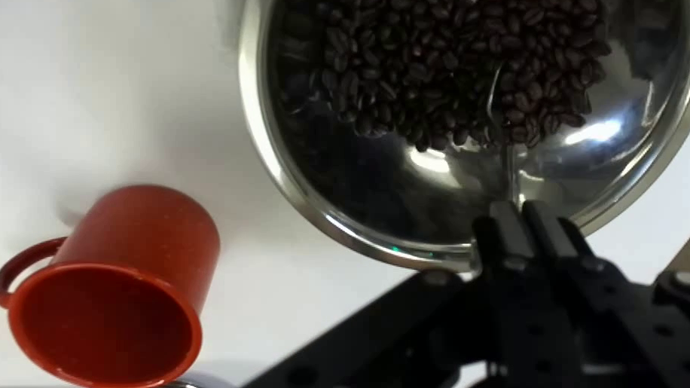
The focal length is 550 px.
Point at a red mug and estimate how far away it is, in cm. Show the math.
Position in the image: (104, 310)
Edge pixels: (76, 225), (179, 376)
Size in pixels = √((179 − 76)² + (376 − 225)²) = 183 px
Real size ≈ 9.6 cm
Depth = focal length × real size ÷ size in pixels = 550 × 9.6 ÷ 183 = 28.9 cm
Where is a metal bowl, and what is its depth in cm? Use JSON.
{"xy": [392, 198], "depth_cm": 26.8}
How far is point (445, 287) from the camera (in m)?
0.118
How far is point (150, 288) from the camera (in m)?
0.337
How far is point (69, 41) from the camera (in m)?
0.283
